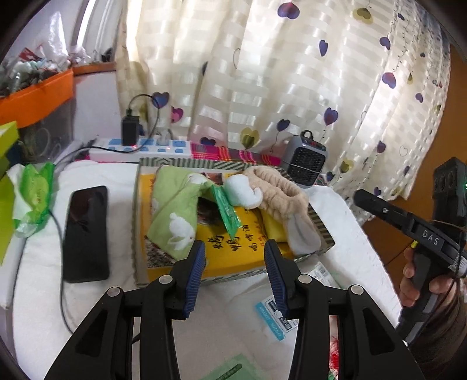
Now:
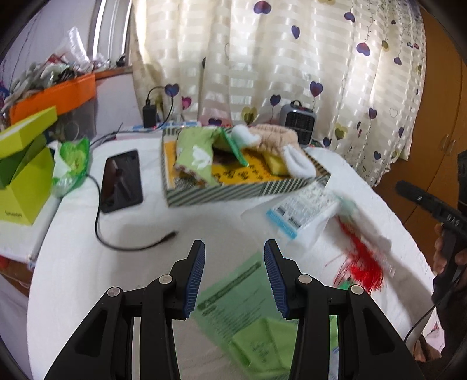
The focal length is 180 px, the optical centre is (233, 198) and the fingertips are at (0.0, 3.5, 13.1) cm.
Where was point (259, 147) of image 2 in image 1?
[258, 206]
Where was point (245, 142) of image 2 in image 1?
[241, 202]
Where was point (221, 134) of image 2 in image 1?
[211, 190]
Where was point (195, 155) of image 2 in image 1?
[173, 229]
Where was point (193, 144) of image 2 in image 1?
[171, 210]
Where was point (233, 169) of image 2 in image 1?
[221, 234]
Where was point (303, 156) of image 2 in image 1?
[311, 229]
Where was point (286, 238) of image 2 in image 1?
[273, 337]
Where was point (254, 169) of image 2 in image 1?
[247, 232]
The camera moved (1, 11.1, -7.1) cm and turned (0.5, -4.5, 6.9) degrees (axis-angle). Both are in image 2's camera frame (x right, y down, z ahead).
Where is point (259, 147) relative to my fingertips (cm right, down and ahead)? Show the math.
Same point in image 1: (258, 206)
Lens distortion: small
Corrected for the turn = (258, 206) rotated by (-0.5, 4.5, -6.9) degrees = (273, 204)
Parallax in y = 204 − 147 = 57 px
Pixels from centre = 204 − 198 = 6 px
Depth = (focal length × move down − pixels from centre × move ahead) / parallax = (180 × 11.1 − 6 × (-7.1)) / 57 = (1998 − (-42.6)) / 57 = 2040.6 / 57 = 35.8 cm
Right of the camera ≈ 5.4 cm
Down from the camera ≈ -10.5 cm
From the fingertips = (right, down, depth) − fingertips = (5.4, -10.5, 35.8) − (0.0, 3.5, 13.1) = (5.4, -14.0, 22.7) cm
If I closed now, would that point be between the fingertips? no
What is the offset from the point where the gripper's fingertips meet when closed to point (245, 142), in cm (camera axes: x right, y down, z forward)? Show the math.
Same point in image 1: (241, 202)
Lens distortion: small
Corrected for the turn = (241, 202) rotated by (-0.5, 4.5, -6.9) degrees = (256, 202)
Parallax in y = 202 − 142 = 60 px
Pixels from centre = 202 − 198 = 4 px
Depth = (focal length × move down − pixels from centre × move ahead) / parallax = (180 × 11.1 − 4 × (-7.1)) / 60 = (1998 − (-28.4)) / 60 = 2026.4 / 60 = 33.8 cm
Right of the camera ≈ 2.3 cm
Down from the camera ≈ -10.9 cm
From the fingertips = (right, down, depth) − fingertips = (2.3, -10.9, 33.8) − (0.0, 3.5, 13.1) = (2.3, -14.4, 20.7) cm
If I closed now, would that point be between the fingertips? no
